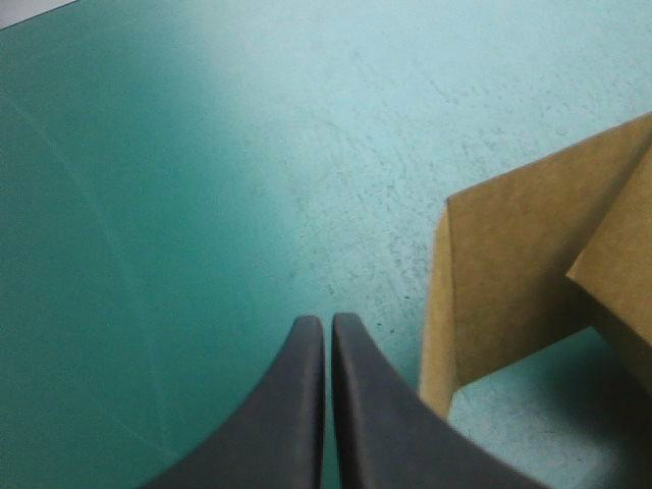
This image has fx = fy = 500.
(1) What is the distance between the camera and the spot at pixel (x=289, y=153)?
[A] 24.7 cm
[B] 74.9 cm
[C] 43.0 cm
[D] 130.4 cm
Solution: C
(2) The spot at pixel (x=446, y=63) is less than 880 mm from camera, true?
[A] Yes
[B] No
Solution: A
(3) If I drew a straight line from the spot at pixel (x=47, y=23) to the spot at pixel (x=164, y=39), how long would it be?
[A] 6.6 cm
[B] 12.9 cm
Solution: B
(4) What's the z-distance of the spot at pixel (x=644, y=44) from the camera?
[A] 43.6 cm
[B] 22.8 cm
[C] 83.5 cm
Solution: A
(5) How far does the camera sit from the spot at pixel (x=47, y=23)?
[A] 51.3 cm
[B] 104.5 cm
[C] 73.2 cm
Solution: A
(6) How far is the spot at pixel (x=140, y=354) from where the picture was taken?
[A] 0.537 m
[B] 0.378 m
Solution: B
